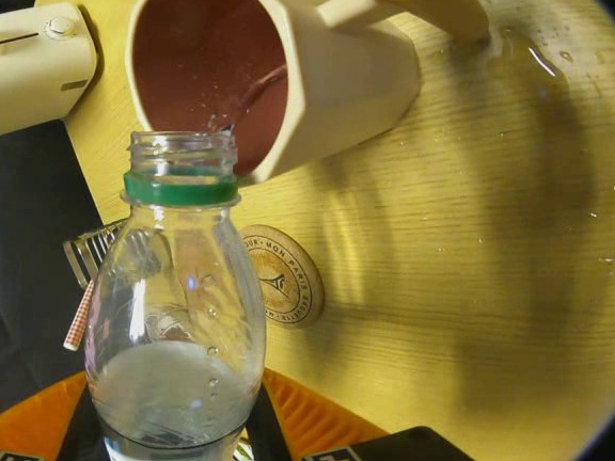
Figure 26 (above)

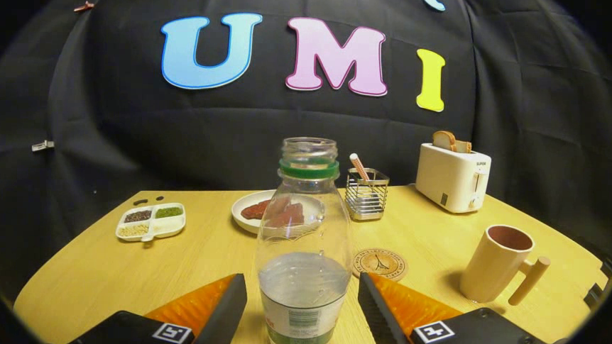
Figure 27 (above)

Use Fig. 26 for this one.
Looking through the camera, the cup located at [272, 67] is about 154 mm away.
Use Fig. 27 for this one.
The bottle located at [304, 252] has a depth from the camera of 112 mm.
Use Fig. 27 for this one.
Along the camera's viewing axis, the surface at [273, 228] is 117 mm out.
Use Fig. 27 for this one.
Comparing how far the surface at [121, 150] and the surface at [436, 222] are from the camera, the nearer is the surface at [436, 222].
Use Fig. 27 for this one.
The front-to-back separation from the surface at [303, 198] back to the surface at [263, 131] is 540 mm.
